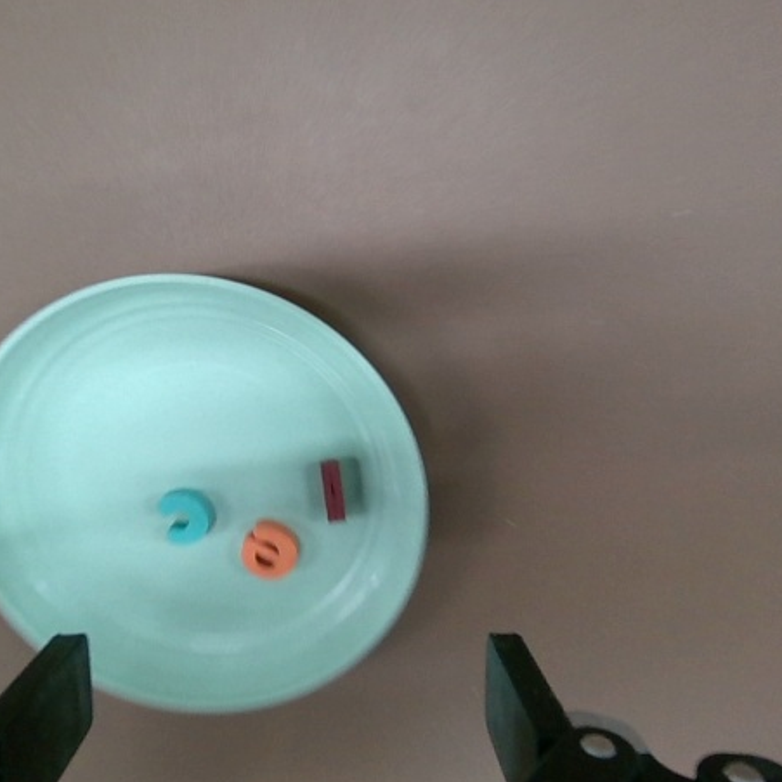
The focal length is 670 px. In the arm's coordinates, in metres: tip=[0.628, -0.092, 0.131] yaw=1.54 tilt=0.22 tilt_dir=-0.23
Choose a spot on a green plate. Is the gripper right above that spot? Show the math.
Green plate: at (49, 423)
Spot straight below the gripper: (322, 448)
Error right in the picture ≈ -0.115 m
Error up in the picture ≈ 0.013 m
Picture right, in the arm's axes = (cos(yaw), sin(yaw)) = (cos(1.54), sin(1.54)) = (0.031, 1.000)
Picture up, in the arm's axes = (-sin(yaw), cos(yaw)) = (-1.000, 0.031)
Move = error right × picture right + error up × picture up = -0.115 × (0.031, 1.000) + 0.013 × (-1.000, 0.031) = (-0.017, -0.115) m
Goal = tip + move = (0.628, -0.092) + (-0.017, -0.115) = (0.611, -0.207) m
Length of the move = √((-0.017)² + (-0.115)²) = 0.116 m
Lined up (within 0.02 m)? 0.116 ≥ 0.02, so no
